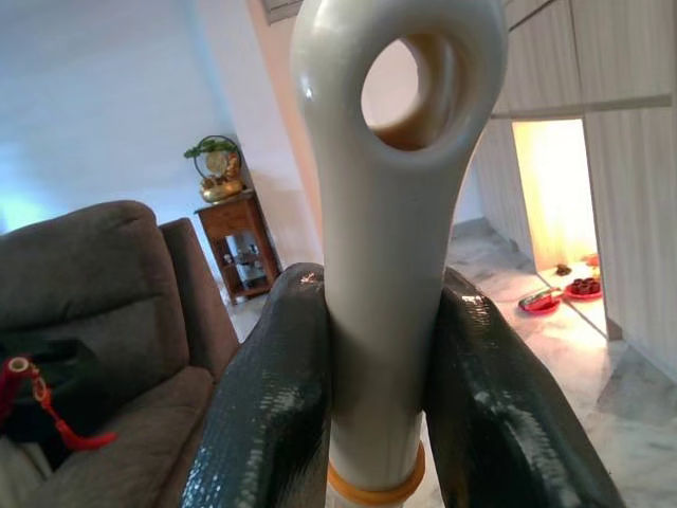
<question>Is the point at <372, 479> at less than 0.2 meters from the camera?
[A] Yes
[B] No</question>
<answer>A</answer>
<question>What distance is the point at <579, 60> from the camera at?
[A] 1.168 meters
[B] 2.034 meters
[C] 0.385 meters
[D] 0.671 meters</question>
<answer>A</answer>
